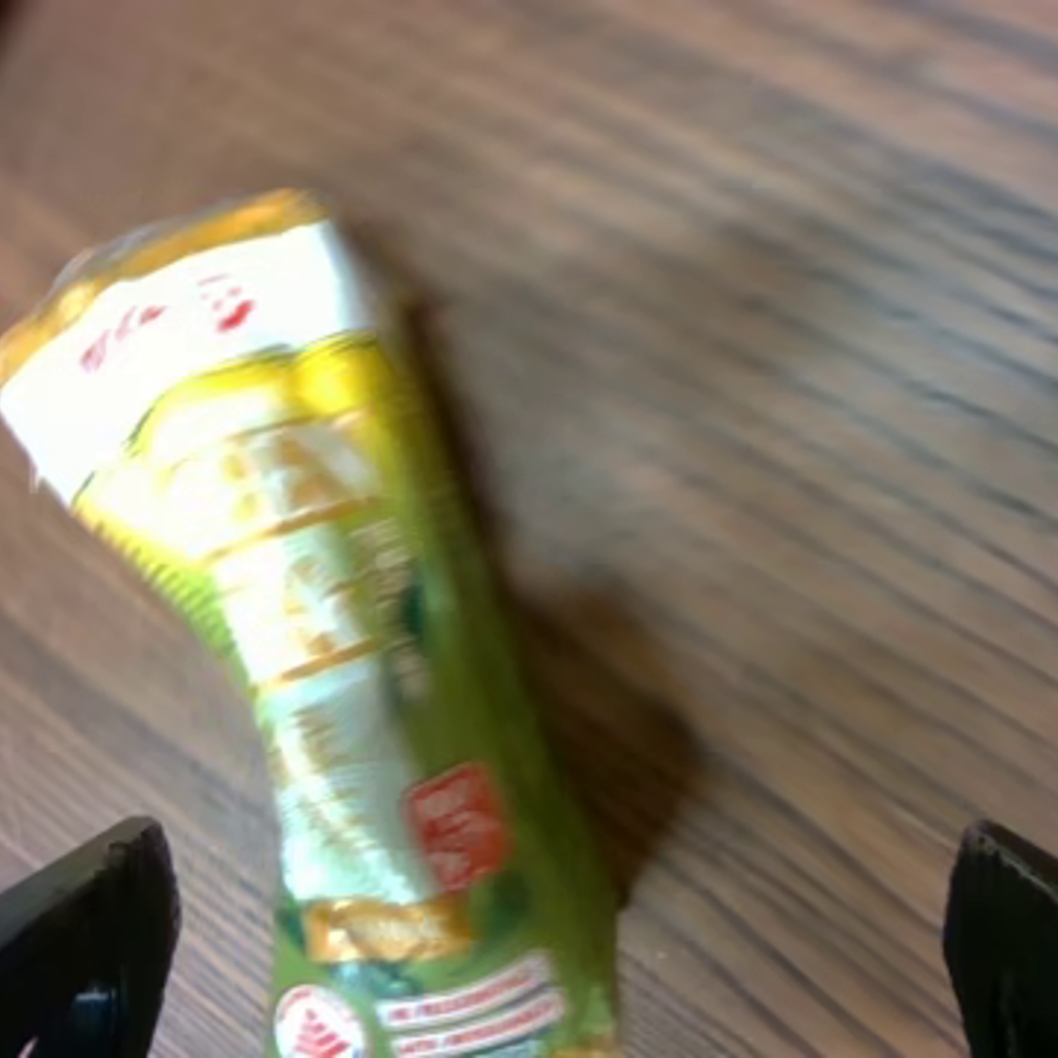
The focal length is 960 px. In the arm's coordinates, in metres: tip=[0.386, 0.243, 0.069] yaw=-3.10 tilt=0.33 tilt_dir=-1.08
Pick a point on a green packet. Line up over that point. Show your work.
Green packet: at (207, 395)
Going straight down, the gripper lands at: (620, 669)
Error right in the image ≈ -0.052 m
Error up in the image ≈ 0.047 m
Image right, in the arm's axes = (cos(yaw), sin(yaw)) = (cos(-3.10), sin(-3.10)) = (-0.999, -0.042)
Image up, in the arm's axes = (-sin(yaw), cos(yaw)) = (0.042, -0.999)
Move = error right × image right + error up × image up = -0.052 × (-0.999, -0.042) + 0.047 × (0.042, -0.999) = (0.054, -0.045) m
New position = tip + move = (0.386, 0.243) + (0.054, -0.045) = (0.440, 0.198) m
Length of the move = √(0.054² + (-0.045)²) = 0.070 m
Lined up to begin with (within 0.02 m)? 0.070 ≥ 0.02, so no
